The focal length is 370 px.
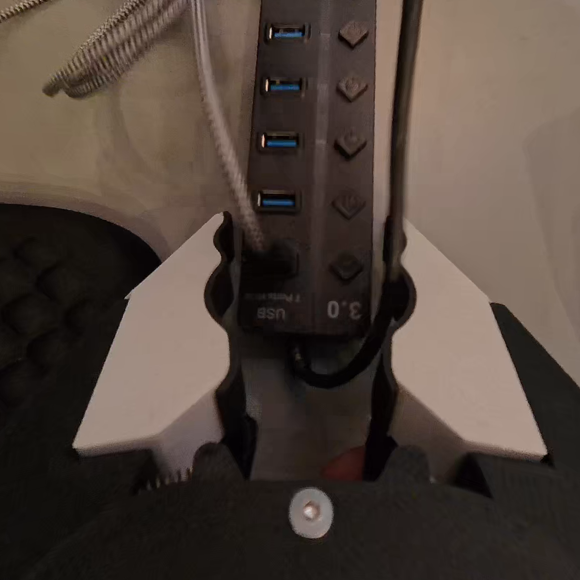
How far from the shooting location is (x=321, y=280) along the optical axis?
0.128 m

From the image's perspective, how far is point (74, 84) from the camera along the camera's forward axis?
12.4 cm

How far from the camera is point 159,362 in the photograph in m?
0.078

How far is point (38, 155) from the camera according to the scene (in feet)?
0.524

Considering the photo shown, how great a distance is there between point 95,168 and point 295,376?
0.392 feet

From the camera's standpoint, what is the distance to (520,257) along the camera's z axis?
0.146m

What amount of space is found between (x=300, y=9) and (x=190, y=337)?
0.131 metres

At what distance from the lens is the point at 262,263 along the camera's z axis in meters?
0.126

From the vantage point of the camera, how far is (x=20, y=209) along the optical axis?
143 millimetres

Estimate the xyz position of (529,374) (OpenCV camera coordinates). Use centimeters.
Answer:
(4.7, 1.6, 7.3)

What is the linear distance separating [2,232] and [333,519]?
5.81 inches

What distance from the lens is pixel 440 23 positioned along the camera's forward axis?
0.154 meters

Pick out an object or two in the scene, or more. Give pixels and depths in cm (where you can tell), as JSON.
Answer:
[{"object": "black seven-port USB hub", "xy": [309, 118], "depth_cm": 13.2}, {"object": "braided silver cable", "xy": [217, 128]}]

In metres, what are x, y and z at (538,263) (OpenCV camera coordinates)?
(0.100, -0.011, 0.145)

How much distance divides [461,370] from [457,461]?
1.7 cm
